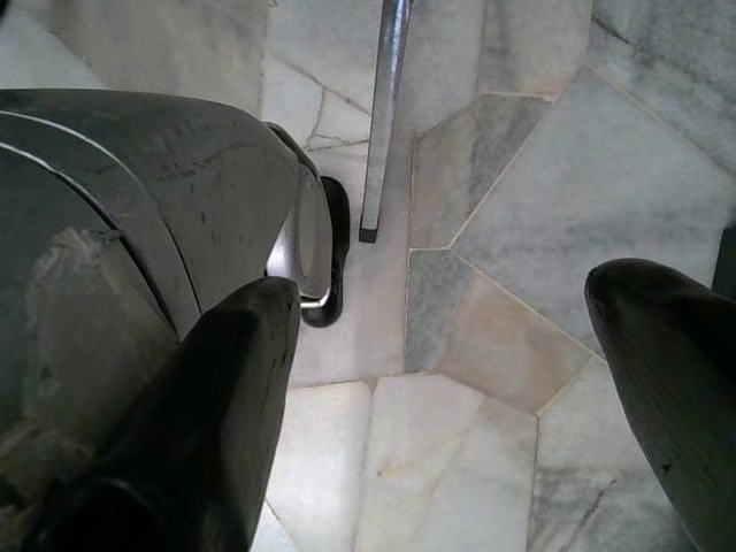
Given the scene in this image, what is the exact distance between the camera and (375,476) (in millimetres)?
652

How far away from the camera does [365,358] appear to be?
0.619 m

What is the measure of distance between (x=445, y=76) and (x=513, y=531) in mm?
637

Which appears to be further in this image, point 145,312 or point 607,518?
point 607,518

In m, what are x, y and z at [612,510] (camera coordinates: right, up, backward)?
(0.353, -0.346, -0.670)

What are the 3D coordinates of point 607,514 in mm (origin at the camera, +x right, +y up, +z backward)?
(347, -353, -672)

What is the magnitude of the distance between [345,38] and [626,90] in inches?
13.70

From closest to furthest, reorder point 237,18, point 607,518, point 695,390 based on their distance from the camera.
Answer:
1. point 695,390
2. point 237,18
3. point 607,518

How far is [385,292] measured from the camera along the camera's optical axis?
1.980 ft

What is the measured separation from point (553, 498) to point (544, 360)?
21.2cm

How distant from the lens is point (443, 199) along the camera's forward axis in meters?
0.585

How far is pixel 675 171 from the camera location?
0.587 metres

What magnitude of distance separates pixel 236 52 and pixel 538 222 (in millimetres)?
425

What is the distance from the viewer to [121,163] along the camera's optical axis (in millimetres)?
103

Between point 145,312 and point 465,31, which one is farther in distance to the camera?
point 465,31

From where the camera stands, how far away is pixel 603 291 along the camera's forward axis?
0.305 feet

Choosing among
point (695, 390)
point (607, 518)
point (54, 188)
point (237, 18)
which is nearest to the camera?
point (695, 390)

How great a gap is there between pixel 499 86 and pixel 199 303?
54.3 centimetres

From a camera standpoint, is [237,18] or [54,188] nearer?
[54,188]

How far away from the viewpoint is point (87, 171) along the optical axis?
0.313 ft

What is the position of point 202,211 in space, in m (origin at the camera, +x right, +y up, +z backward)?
(-0.045, 0.016, -0.125)

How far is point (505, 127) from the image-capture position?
0.573 metres

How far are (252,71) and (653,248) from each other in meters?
0.554
